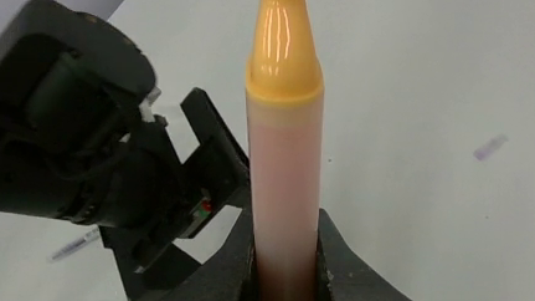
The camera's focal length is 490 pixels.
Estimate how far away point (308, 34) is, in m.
0.08
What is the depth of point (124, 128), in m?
0.25
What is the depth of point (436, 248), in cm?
42.0
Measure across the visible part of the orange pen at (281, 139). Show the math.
Real size ≈ 1.3 cm
Endpoints: (250, 139), (320, 139)
Size in the image = 320 − 250 = 70 px
